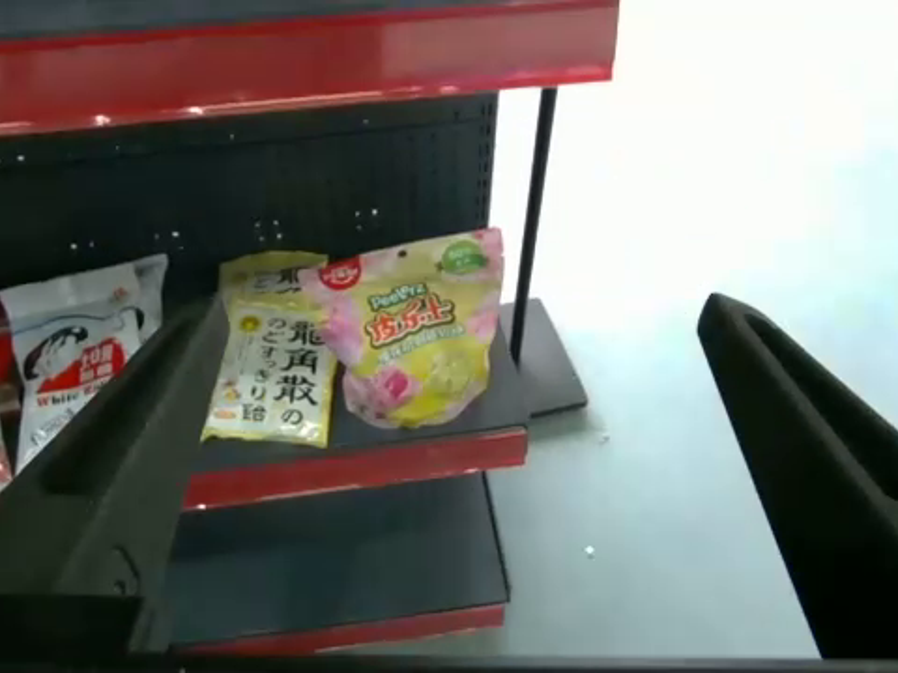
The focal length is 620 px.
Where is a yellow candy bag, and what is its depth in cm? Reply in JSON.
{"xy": [405, 298], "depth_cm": 53.3}
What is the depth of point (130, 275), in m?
0.694
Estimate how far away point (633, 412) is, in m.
1.252
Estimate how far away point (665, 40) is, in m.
1.927
